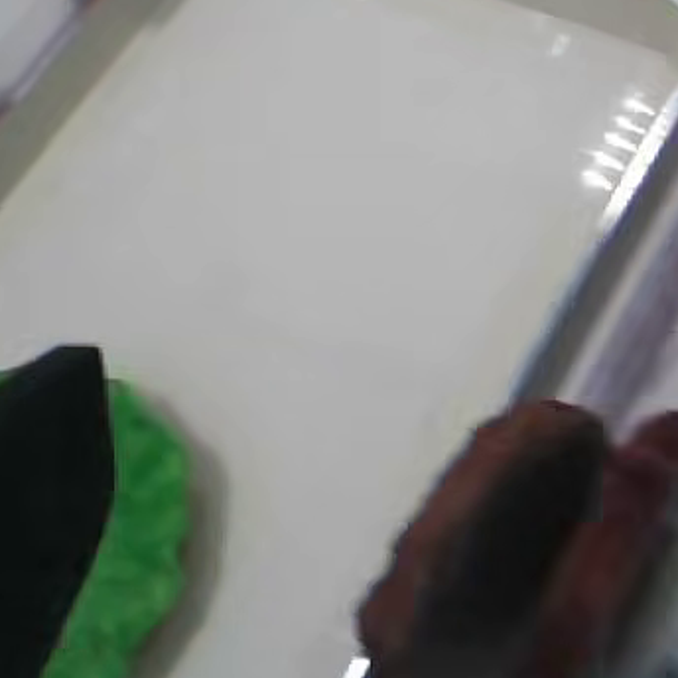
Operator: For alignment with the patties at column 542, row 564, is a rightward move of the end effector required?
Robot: yes
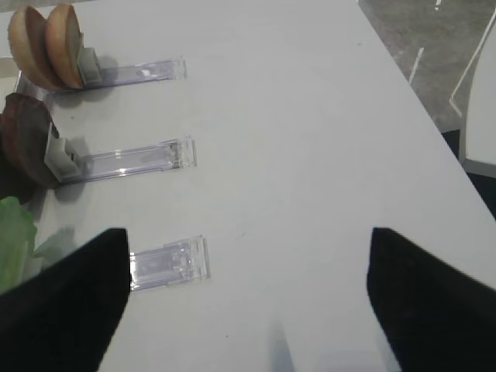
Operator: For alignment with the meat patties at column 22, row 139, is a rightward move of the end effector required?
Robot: no
